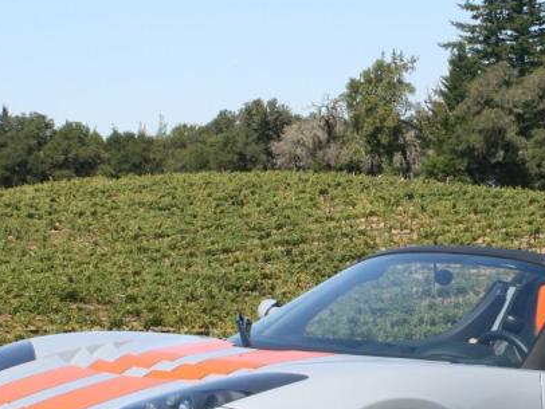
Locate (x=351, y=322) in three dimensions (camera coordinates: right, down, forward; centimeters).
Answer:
(30, 45, 565)

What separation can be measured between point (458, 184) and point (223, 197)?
11348 millimetres

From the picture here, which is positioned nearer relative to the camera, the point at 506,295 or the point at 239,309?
the point at 506,295

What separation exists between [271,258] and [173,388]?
1476 inches

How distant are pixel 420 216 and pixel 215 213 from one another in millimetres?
7452

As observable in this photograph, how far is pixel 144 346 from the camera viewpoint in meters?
5.57

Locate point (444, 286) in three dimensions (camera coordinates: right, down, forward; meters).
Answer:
(0.68, 0.32, 5.82)

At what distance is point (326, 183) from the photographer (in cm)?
6030

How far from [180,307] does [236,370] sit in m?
23.0

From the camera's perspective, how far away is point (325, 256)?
41.7m

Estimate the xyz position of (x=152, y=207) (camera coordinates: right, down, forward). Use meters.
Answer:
(-4.47, 0.12, 55.94)

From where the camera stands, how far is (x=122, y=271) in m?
37.1

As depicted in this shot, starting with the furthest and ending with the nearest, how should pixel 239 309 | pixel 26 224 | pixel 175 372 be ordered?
pixel 26 224, pixel 239 309, pixel 175 372

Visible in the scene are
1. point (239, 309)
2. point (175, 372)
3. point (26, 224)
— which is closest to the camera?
point (175, 372)

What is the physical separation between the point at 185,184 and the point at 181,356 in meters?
56.0

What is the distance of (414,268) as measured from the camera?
5.93 metres

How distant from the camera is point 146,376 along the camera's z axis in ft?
16.2

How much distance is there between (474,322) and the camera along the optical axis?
546cm

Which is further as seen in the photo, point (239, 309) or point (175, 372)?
point (239, 309)

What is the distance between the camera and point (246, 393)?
453 cm

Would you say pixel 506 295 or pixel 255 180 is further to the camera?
pixel 255 180

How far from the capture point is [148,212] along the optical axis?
54.2 m

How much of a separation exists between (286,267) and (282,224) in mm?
11317
